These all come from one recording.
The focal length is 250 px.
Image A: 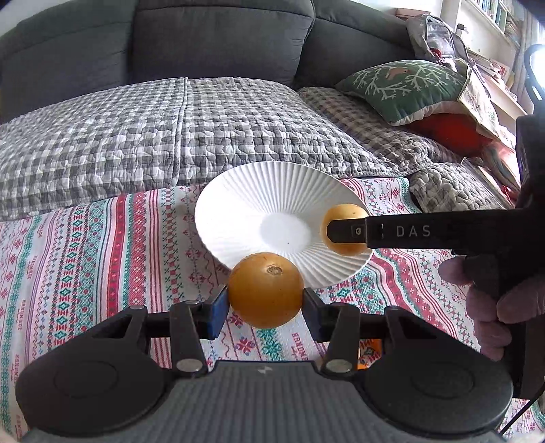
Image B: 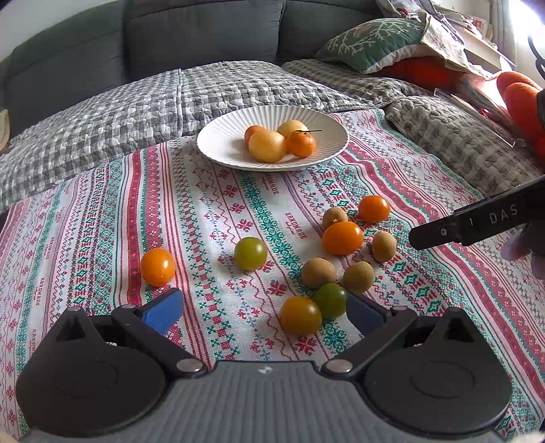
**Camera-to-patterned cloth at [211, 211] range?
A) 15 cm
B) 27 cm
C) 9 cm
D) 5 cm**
B

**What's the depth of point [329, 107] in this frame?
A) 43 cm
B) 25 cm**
A

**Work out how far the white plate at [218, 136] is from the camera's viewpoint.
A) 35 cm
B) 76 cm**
A

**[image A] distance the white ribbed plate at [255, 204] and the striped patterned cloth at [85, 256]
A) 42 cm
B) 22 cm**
B

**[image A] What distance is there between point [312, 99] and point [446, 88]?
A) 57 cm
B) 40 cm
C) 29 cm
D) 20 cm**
B

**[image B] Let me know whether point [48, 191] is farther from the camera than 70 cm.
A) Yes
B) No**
B

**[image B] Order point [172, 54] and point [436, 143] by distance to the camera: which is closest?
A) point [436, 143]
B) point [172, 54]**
A

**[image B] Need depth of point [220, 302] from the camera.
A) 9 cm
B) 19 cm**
B

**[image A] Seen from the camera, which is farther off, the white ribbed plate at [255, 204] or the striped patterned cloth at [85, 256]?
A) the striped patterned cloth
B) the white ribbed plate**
B

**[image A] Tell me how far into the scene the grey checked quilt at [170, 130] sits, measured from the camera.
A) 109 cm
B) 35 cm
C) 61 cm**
B

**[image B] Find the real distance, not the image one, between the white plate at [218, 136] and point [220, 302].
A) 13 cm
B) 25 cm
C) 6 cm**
B

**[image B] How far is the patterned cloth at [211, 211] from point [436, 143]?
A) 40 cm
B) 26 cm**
A

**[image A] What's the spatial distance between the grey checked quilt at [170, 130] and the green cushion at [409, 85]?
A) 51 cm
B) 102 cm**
A

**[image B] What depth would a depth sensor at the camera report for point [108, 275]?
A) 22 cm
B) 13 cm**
A

